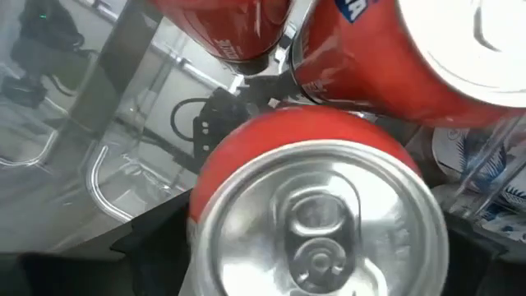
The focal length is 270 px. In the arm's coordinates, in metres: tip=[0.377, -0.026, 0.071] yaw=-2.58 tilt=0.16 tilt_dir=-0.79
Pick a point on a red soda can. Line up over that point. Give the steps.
Red soda can: at (316, 215)
Where the gripper would land: (288, 195)
Gap right in the image ≈ 0.004 m
Gap up in the image ≈ 0.012 m (as if seen from straight overhead; perspective puts the point's pixel below the landing spot)
Image right, in the arm's axes = (cos(yaw), sin(yaw)) = (cos(-2.58), sin(-2.58)) = (-0.846, -0.533)
Image up, in the arm's axes = (-sin(yaw), cos(yaw)) = (0.533, -0.846)
Move = gap right × image right + gap up × image up = 0.004 × (-0.846, -0.533) + 0.012 × (0.533, -0.846) = (0.003, -0.012) m
Goal = tip + move = (0.377, -0.026) + (0.003, -0.012) = (0.380, -0.038) m
Length of the move = √(0.003² + (-0.012)²) = 0.012 m
Lined up to begin with (within 0.02 m)? 0.012 < 0.02, so yes
